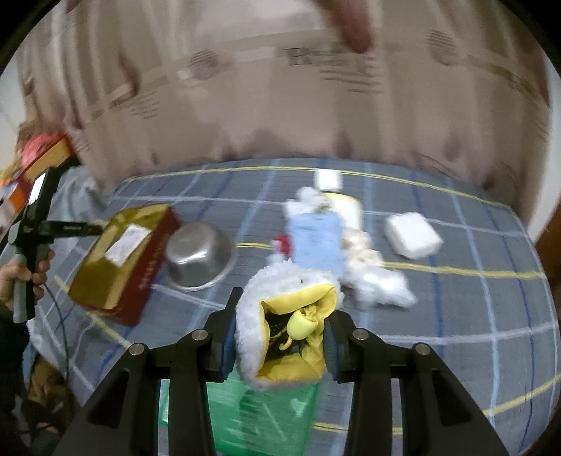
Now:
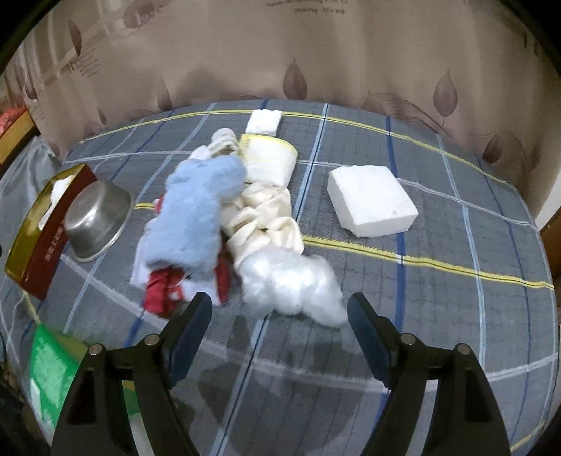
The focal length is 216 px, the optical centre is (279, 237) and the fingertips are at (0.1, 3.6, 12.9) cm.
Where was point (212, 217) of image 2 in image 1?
[340, 252]
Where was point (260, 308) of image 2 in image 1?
[371, 303]
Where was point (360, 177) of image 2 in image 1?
[405, 222]
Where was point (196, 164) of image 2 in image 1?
[311, 217]
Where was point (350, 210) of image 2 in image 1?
[404, 243]
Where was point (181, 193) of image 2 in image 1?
[310, 238]
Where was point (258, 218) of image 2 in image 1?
[355, 251]
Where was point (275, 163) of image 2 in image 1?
[351, 215]
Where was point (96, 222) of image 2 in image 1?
[210, 257]
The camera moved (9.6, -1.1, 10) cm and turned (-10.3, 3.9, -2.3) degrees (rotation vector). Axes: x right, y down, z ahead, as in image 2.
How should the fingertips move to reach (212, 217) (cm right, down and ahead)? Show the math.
Match in image 1: (340, 252)
Lens distortion: small
Corrected for the turn = (340, 252) rotated by (10.3, -3.9, 2.3) degrees = (325, 215)
Disparity in x = 325 − 212 = 113 px
Pixels from centre = 325 − 279 = 46 px
Depth = (focal length × move right − pixels from centre × move ahead) / disparity = (216 × 9.6 − 46 × 10) / 113 = (2073.6 − 460) / 113 = 1613.6 / 113 = 14.3 cm
Right of the camera ≈ -4.6 cm
Down from the camera ≈ -1.4 cm
Offset = (right, down, depth) − fingertips = (-4.6, -1.4, 14.3) − (0.1, 3.6, 12.9) = (-4.7, -5.0, 1.4) cm
If I closed now, would that point be between the fingertips? no
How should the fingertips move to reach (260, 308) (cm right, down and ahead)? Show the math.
Match in image 1: (371, 303)
Lens distortion: too large to triangulate
Estimated depth ≈ 14.5 cm
Right of the camera = (x − centre x) × depth / focal length = (260 − 279) × 14.5 / 216 = -1.3 cm
Down from the camera = (y − centre y) × depth / focal length = (308 − 237) × 14.5 / 216 = 4.8 cm
Offset = (right, down, depth) − fingertips = (-1.3, 4.8, 14.5) − (0.1, 3.6, 12.9) = (-1.4, 1.2, 1.6) cm
If I closed now, would that point be between the fingertips? maybe
